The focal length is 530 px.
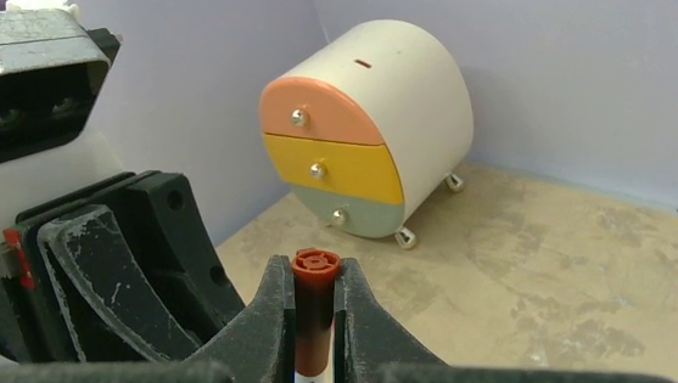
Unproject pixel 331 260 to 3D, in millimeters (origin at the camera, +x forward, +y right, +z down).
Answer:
(135, -2, 18)

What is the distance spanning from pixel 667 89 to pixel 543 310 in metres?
0.260

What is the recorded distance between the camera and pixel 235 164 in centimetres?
90.4

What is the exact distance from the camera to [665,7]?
0.509 m

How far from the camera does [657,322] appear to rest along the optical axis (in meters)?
0.489

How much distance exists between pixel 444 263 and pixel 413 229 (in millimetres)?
88

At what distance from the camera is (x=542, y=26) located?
619 millimetres

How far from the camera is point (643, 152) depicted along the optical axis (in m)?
0.612

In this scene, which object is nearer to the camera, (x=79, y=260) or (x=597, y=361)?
(x=79, y=260)

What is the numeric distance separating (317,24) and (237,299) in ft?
2.684

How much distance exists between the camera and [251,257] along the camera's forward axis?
0.806 metres

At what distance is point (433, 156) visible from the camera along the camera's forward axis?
2.126 ft

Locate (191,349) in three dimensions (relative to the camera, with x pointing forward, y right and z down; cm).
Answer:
(17.0, -4.9, 5.2)

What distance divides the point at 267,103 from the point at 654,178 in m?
0.471

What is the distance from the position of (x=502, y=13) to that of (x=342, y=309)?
2.060 ft

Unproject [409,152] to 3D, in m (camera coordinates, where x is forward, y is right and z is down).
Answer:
(0.606, 0.080, -0.044)

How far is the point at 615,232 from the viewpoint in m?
0.597

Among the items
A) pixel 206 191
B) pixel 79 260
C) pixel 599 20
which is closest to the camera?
pixel 79 260

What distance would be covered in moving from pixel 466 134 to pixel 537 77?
4.29 inches

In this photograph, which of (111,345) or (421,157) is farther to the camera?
(421,157)

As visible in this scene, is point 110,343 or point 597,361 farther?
point 597,361

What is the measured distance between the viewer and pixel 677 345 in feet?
1.525

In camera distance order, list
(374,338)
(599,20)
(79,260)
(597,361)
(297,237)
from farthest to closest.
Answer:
(297,237), (599,20), (597,361), (79,260), (374,338)
